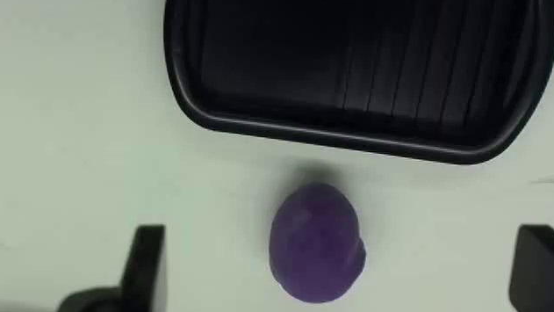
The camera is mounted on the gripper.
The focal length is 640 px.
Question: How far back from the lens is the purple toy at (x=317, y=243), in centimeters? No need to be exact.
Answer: Roughly 45 cm.

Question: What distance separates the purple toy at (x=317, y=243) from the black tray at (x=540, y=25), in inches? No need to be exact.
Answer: Around 8 in.

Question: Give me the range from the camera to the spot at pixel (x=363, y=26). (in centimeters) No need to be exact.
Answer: About 46 cm.

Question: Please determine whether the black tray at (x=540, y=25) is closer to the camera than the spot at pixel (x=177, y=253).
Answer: yes

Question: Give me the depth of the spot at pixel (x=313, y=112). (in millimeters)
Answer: Around 478 mm.

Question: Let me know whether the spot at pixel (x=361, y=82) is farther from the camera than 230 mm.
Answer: yes

